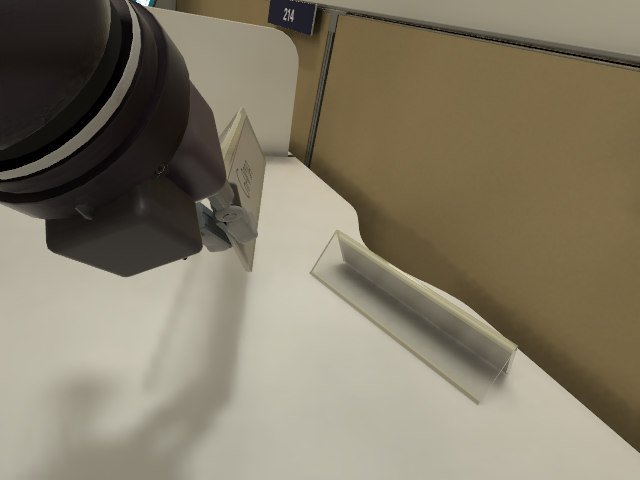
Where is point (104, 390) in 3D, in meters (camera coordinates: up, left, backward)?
(-0.097, 0.139, -0.268)

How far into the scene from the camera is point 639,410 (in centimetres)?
33.5

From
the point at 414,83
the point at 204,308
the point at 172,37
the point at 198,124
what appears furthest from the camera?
the point at 172,37

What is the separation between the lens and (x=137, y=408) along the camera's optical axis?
0.261 metres

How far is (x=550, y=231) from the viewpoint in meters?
0.390

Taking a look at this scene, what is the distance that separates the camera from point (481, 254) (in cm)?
46.1

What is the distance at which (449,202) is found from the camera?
0.497 meters

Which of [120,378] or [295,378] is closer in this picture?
[120,378]

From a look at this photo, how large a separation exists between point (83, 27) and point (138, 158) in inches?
1.26

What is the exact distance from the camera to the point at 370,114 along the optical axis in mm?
621

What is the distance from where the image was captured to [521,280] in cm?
42.0

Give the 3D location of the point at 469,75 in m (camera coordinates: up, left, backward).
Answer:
(0.181, -0.165, -0.460)

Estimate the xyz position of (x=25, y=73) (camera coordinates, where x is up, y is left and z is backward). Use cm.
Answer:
(3.1, 5.4, -7.7)

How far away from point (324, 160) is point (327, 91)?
0.118 metres

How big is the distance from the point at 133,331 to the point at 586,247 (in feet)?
1.254

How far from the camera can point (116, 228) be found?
11.4 centimetres

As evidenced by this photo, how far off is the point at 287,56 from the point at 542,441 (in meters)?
0.624

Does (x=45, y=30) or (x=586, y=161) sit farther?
(x=586, y=161)

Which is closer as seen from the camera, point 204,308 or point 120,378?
point 120,378

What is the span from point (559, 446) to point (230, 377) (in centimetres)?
24.1

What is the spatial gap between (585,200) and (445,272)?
0.183 meters

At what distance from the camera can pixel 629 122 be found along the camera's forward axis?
1.078 feet

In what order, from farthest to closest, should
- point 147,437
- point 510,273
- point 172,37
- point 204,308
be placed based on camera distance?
point 172,37
point 510,273
point 204,308
point 147,437
